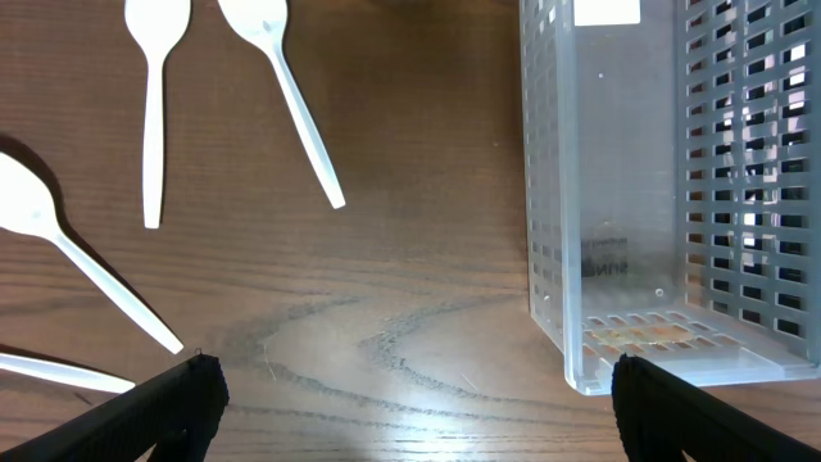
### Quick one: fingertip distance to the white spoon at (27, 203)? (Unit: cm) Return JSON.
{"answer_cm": 28.5}

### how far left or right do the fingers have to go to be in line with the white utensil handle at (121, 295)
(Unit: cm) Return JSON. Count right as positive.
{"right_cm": -18.6}

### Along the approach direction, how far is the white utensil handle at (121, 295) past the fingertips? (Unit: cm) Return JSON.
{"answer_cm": 14.7}

